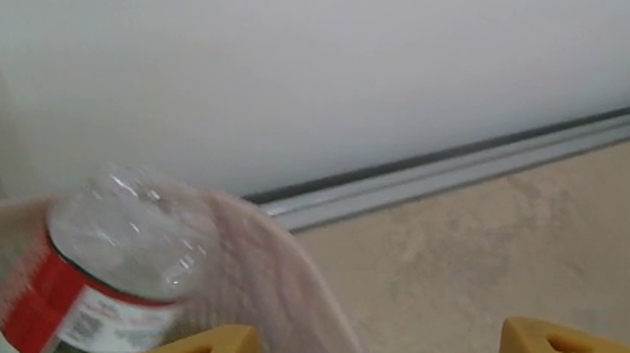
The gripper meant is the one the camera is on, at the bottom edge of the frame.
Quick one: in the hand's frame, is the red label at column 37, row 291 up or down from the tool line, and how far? Down by 0.062 m.
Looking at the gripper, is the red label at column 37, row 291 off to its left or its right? Left.
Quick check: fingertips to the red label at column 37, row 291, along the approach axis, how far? Around 0.082 m.
